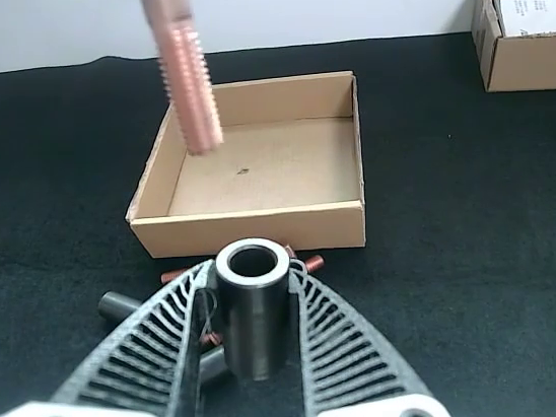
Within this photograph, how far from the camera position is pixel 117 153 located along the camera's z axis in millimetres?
441

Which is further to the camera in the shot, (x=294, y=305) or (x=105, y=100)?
(x=105, y=100)

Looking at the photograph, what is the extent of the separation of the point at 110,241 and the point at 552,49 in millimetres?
383

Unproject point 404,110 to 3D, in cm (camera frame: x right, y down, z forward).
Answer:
(11.3, -8.8, 41.6)

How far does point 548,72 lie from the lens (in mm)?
388

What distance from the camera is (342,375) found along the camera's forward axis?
0.09m

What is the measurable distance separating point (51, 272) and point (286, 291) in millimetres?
290

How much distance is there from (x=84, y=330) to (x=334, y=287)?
0.557ft

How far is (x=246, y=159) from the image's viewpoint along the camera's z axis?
0.40 metres

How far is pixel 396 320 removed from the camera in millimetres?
280

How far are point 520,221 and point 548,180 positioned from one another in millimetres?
46

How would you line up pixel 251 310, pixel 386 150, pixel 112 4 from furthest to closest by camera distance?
pixel 112 4 > pixel 386 150 > pixel 251 310

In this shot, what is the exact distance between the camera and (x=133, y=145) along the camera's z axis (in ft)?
1.46

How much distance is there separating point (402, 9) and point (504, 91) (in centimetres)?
13.7

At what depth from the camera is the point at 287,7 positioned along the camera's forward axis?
47.9 centimetres

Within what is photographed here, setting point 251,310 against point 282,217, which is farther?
point 282,217

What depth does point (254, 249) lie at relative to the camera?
0.13m

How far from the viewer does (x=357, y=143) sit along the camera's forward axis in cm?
34.5

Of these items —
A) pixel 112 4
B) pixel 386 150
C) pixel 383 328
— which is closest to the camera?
pixel 383 328

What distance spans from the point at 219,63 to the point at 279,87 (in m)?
0.15

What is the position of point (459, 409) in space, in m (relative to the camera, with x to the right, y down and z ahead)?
(0.092, 0.103, 0.241)

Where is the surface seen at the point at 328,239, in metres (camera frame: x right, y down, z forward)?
(0.034, 0.021, 0.311)

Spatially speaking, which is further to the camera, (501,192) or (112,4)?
(112,4)
